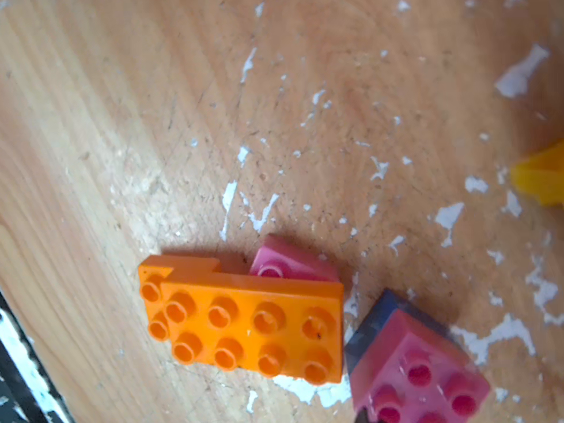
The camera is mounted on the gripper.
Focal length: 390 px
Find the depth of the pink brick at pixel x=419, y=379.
Around 117 mm.

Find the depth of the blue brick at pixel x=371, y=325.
Around 148 mm.

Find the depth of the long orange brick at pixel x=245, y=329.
Around 129 mm.

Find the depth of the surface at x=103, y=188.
Around 160 mm.

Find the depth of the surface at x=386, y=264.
Around 155 mm.

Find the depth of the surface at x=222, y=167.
Around 154 mm.

